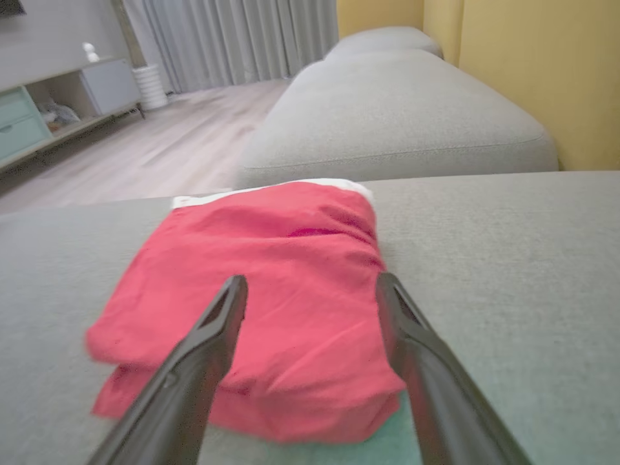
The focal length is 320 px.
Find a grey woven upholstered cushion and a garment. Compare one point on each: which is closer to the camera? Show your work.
Grey woven upholstered cushion: at (385, 115), depth ≈ 58.0 cm
Garment: at (310, 388), depth ≈ 13.1 cm
Depths: 13.1 < 58.0
Closer to the camera: garment
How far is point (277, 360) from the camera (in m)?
0.137
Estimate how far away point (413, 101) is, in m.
0.619
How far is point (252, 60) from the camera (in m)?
3.362
